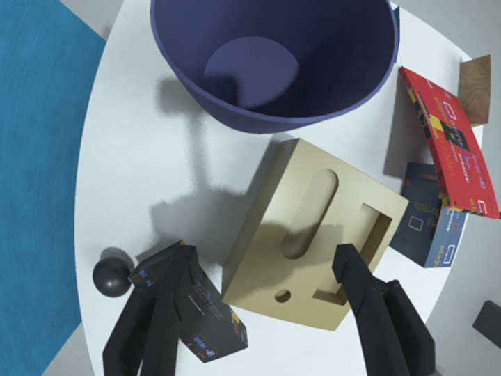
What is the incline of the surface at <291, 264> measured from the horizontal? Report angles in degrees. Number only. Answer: 0
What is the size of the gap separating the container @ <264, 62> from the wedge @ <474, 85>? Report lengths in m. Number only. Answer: 0.217
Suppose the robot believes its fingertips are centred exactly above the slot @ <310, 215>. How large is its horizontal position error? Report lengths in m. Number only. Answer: 0.041
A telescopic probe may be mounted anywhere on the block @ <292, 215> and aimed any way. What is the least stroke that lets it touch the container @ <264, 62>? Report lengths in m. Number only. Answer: 0.007
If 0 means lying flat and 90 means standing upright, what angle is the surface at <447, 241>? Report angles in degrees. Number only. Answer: 0
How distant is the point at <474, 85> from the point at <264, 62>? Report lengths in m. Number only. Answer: 0.283
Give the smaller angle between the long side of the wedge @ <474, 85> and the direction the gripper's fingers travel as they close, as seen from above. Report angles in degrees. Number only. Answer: 71
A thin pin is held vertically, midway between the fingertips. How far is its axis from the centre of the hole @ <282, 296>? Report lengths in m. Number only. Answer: 0.048
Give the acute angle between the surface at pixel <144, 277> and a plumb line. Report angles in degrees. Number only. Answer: 90
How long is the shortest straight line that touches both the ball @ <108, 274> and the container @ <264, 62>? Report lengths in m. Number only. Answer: 0.162
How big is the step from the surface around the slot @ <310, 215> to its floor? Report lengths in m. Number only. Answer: 0.005
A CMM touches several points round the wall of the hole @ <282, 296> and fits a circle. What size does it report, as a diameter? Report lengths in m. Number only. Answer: 0.014
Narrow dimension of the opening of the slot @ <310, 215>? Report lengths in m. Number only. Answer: 0.022
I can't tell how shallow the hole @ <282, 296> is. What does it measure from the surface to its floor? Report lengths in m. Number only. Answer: 0.009
